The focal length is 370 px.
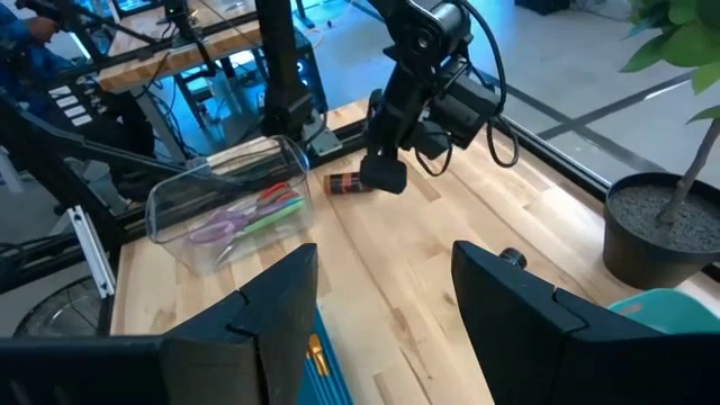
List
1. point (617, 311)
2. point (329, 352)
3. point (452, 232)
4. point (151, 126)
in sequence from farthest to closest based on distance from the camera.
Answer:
point (151, 126) > point (452, 232) > point (329, 352) > point (617, 311)

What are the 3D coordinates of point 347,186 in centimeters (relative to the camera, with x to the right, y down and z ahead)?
(-1.9, -2.3, 63.8)

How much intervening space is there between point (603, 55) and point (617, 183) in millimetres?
2641

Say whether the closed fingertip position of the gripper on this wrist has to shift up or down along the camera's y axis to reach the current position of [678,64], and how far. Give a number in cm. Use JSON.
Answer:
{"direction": "up", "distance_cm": 10.5}

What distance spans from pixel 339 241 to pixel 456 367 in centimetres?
24.9

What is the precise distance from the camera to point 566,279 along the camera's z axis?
456 mm

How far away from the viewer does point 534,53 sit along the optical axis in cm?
267.1

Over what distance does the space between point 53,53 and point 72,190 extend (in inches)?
53.25

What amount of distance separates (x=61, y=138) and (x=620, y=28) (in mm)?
3462

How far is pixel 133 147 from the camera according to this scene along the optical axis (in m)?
1.703

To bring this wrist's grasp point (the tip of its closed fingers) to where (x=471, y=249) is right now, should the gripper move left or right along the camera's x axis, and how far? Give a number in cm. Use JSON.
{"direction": "right", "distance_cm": 2.0}

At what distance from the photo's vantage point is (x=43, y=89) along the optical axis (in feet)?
4.641

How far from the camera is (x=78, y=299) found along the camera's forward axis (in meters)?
0.986

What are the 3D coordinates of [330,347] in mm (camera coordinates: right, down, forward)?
(-34, 178, 442)

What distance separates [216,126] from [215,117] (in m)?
0.129

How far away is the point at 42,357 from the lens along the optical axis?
1.34 inches

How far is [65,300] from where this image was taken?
3.220 feet

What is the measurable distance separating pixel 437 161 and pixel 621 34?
9.460 ft

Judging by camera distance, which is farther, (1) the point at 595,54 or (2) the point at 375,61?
(2) the point at 375,61

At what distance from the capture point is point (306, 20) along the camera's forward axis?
386.9cm

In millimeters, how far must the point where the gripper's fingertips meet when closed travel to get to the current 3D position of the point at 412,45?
336

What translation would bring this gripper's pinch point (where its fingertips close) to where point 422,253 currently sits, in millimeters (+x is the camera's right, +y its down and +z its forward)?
(81, 59, 416)

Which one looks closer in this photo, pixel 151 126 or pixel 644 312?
pixel 644 312

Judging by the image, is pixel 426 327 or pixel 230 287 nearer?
pixel 426 327

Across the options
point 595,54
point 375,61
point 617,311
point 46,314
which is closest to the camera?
point 617,311

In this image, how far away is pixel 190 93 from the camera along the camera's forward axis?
101.39 inches

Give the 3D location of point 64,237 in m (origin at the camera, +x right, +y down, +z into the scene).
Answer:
(-0.543, 0.071, 0.671)
